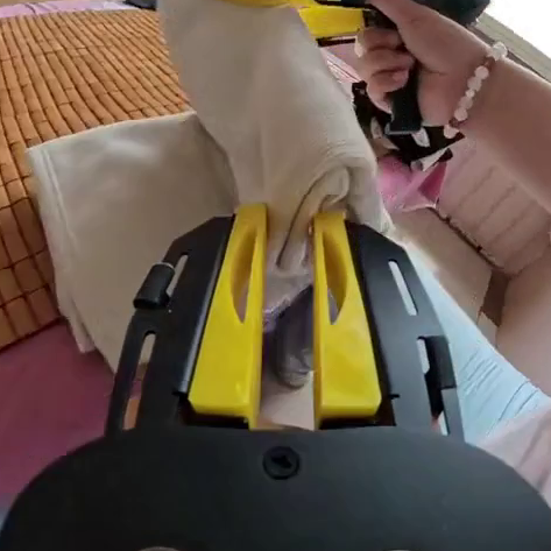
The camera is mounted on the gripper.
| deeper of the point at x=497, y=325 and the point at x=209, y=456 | The point at x=497, y=325. |
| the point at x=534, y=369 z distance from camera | 3.1 ft. |
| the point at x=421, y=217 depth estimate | 5.1 ft. |
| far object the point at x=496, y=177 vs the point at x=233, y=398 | The point at x=496, y=177. |
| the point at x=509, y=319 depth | 4.2 ft. |
